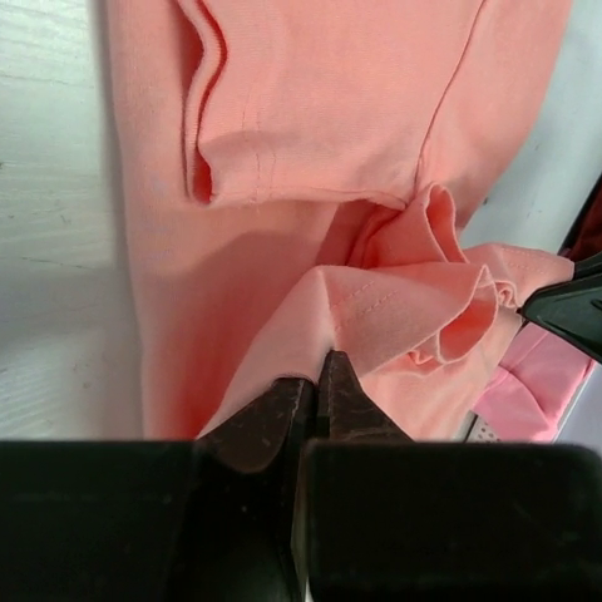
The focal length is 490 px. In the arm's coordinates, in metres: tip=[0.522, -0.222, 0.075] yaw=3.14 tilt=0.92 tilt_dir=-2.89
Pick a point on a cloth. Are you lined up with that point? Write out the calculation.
Cloth: at (315, 144)
Where the gripper would land if it went straight down: (233, 309)
Offset right in the image ≈ 0.034 m
Offset up in the image ≈ 0.050 m
Image right, in the arm's axes = (cos(yaw), sin(yaw)) = (cos(3.14), sin(3.14)) = (-1.000, 0.002)
Image up, in the arm's axes = (-sin(yaw), cos(yaw)) = (-0.002, -1.000)
Move = offset right × image right + offset up × image up = 0.034 × (-1.000, 0.002) + 0.050 × (-0.002, -1.000) = (-0.034, -0.050) m
Goal = tip + move = (0.522, -0.222) + (-0.034, -0.050) = (0.488, -0.272) m
Distance to move = √((-0.034)² + (-0.050)²) = 0.060 m
Lined up (within 0.02 m)? 0.060 ≥ 0.02, so no
